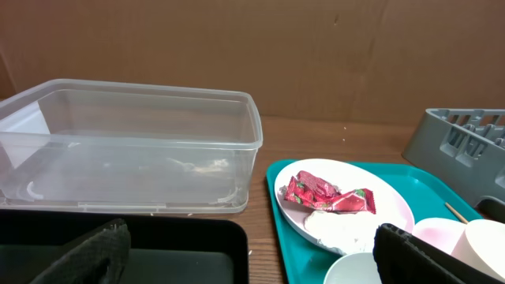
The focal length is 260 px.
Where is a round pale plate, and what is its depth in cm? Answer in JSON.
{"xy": [346, 176], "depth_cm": 41.7}
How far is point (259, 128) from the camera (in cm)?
32.8
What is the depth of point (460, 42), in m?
0.583
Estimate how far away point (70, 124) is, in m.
0.436
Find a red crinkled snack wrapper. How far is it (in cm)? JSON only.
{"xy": [308, 193], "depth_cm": 32.2}
